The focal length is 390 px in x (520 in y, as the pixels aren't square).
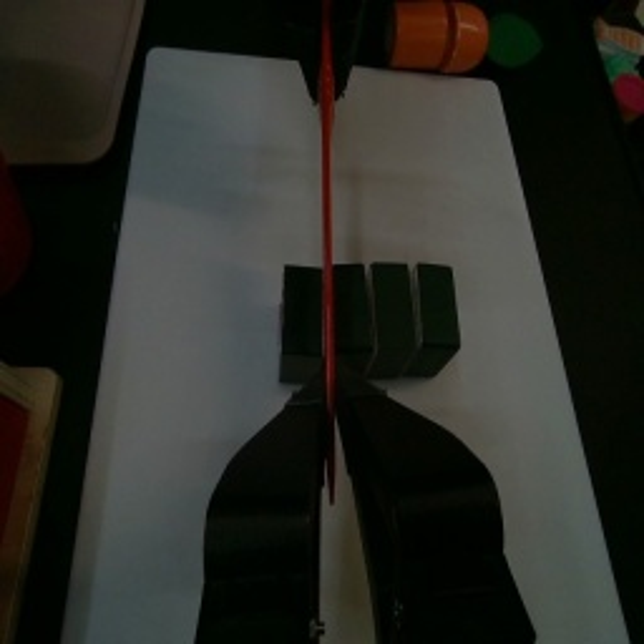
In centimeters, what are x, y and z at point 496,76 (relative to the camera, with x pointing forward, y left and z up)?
(29.9, -13.6, 14.7)

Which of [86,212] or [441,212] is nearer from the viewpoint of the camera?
[86,212]

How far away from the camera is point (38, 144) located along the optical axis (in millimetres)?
232

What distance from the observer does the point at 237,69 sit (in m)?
0.270

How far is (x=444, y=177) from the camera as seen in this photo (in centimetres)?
26.1

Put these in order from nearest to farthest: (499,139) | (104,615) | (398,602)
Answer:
1. (398,602)
2. (104,615)
3. (499,139)

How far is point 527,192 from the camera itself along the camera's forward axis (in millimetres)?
266

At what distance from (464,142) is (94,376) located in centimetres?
25.7

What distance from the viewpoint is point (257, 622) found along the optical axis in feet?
0.214

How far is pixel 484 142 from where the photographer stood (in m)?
0.275

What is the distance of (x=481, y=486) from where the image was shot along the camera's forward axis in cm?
7.3

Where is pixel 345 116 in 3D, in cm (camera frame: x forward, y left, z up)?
(26.7, -1.6, 11.0)

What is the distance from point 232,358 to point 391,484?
144mm

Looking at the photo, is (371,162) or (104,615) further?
(371,162)

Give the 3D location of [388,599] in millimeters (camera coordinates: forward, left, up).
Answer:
(99, -17, -52)

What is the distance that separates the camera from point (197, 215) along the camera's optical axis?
230mm

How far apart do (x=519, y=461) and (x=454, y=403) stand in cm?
4.1

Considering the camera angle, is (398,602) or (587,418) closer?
(398,602)

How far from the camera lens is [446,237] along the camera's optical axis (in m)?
0.246

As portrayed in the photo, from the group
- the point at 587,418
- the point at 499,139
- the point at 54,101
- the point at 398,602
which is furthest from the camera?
the point at 499,139

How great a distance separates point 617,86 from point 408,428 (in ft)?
1.164

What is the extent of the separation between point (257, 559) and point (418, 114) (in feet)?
0.870

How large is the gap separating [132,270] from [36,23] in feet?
0.543
